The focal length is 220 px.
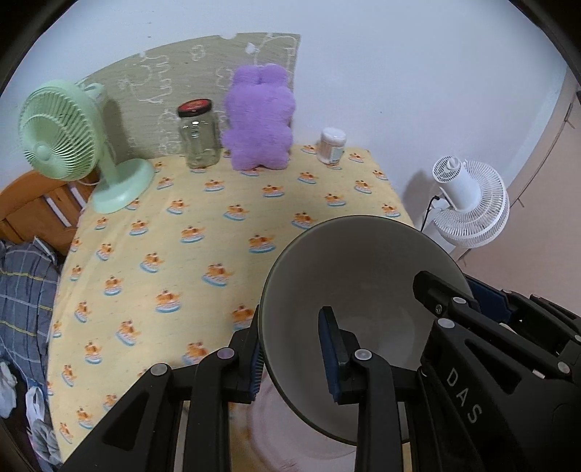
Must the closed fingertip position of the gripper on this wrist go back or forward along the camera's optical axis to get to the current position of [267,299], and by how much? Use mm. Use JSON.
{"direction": "back", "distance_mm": 31}

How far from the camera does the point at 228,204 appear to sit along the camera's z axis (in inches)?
14.84

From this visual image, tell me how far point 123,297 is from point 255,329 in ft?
0.98

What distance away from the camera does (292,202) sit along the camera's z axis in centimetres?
39.1

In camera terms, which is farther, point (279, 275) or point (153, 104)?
point (153, 104)

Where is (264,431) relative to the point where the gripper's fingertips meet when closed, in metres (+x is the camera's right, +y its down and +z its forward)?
(-0.029, 0.152, 0.049)

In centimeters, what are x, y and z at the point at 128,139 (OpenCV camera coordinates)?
(-40.4, -28.0, 38.5)

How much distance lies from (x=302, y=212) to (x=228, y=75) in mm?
332

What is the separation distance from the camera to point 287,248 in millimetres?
112

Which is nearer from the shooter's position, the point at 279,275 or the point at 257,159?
the point at 279,275

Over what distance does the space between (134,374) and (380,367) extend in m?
0.31

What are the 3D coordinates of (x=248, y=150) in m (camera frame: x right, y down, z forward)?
(-0.085, -0.196, 0.386)

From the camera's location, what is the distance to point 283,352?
9.7 centimetres

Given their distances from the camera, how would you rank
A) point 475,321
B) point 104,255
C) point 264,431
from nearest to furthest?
point 475,321 → point 264,431 → point 104,255

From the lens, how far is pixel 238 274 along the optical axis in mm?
308

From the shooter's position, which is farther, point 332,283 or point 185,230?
point 185,230

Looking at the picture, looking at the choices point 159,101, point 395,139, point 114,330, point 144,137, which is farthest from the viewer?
point 395,139

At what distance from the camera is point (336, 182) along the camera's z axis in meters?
0.43

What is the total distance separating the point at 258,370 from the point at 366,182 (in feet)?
1.48

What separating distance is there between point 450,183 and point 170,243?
2.089 ft

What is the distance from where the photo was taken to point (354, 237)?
0.13 m

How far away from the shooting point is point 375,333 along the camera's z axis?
142 millimetres

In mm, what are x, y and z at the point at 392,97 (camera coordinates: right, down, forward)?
(245, -384, 412)

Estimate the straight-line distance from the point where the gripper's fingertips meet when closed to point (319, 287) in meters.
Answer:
0.02

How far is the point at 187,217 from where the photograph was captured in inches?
13.93

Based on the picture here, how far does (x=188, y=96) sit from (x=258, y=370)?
1.686 feet

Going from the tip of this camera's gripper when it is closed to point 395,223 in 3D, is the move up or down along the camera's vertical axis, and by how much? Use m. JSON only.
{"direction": "up", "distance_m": 0.053}
